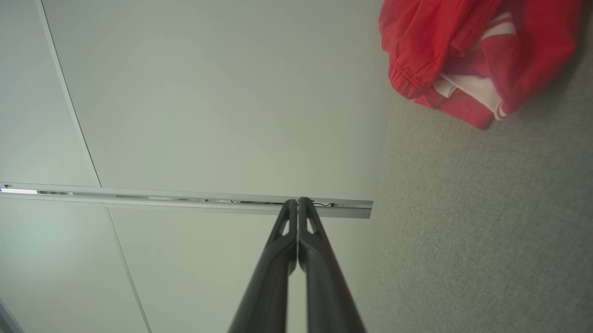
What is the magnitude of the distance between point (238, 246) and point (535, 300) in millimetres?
833

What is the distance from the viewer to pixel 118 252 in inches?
34.01

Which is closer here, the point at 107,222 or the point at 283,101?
the point at 283,101

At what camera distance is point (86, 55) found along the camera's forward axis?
0.633m

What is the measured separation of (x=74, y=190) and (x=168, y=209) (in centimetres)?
33.3

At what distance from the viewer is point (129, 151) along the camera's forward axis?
0.737m

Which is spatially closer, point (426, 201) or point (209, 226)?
point (426, 201)

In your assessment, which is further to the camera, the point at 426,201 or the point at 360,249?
the point at 360,249

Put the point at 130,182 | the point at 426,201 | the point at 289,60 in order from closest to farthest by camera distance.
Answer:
the point at 426,201
the point at 289,60
the point at 130,182

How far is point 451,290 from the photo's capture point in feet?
0.664

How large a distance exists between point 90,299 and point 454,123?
1.450 metres

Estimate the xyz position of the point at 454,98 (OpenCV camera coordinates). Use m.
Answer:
(0.145, -0.061, 0.204)

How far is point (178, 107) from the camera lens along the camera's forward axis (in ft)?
2.264

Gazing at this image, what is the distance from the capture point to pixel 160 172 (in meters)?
0.760

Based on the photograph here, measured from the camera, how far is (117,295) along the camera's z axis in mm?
952

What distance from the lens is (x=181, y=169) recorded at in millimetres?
757

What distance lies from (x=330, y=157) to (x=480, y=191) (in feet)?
1.844

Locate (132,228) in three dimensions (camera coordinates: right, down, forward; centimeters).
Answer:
(-59.8, 23.1, 82.3)

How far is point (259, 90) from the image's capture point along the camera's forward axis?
0.673 m

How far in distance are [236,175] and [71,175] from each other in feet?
1.861

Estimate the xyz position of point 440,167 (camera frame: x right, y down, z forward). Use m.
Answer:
(0.148, 0.002, 0.231)

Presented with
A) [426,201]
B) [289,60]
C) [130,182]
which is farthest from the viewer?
[130,182]

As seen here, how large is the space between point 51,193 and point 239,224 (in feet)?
2.218
